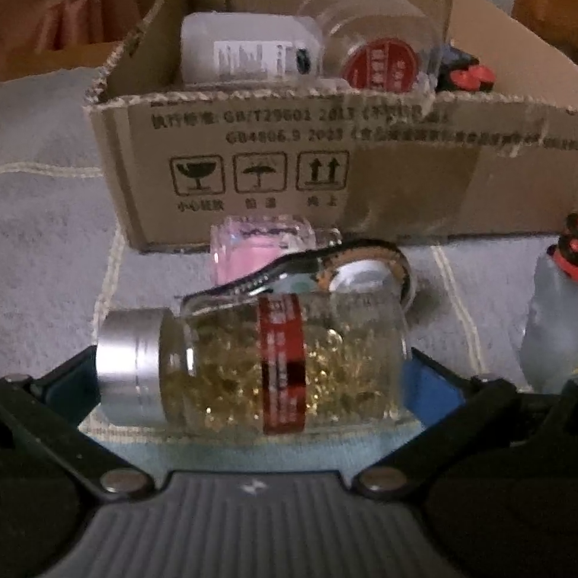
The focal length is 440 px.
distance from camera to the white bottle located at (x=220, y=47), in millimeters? 236 mm
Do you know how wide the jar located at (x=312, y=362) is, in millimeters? 40 mm
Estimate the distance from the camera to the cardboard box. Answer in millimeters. 166 mm
